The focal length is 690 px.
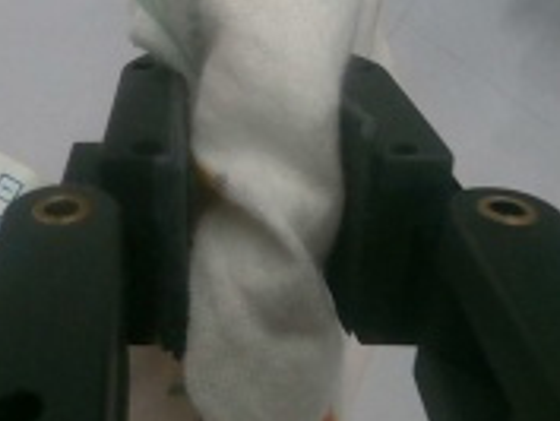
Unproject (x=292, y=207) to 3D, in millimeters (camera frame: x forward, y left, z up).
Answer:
(91, -1, 1)

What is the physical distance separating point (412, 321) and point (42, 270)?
1.98 inches

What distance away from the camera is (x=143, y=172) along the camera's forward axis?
0.268 feet

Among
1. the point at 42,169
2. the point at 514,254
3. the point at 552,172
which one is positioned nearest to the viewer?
the point at 514,254

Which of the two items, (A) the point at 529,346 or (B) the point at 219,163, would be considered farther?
(B) the point at 219,163

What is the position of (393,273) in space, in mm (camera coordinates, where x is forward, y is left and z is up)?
(91, -14, -8)

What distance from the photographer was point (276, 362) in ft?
0.302

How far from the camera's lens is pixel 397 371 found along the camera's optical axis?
201mm

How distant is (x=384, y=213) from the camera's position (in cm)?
8.7

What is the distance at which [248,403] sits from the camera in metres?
0.092

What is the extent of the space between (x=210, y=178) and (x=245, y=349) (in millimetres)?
23

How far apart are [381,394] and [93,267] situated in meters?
0.143

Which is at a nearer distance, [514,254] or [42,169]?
[514,254]

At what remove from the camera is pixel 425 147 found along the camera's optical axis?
0.285 feet

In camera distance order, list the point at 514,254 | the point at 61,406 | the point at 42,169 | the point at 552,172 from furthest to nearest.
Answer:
1. the point at 552,172
2. the point at 42,169
3. the point at 514,254
4. the point at 61,406

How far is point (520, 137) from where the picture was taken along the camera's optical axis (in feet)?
0.857

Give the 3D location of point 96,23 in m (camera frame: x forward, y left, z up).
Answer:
(0.213, 0.059, 0.060)

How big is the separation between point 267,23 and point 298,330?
0.041 metres

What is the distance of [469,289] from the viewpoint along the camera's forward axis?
7.5 centimetres

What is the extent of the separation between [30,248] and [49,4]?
0.164 metres

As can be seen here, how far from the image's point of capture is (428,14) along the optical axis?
272mm

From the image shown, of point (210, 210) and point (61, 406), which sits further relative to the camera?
point (210, 210)

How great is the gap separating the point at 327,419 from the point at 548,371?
1.85 inches
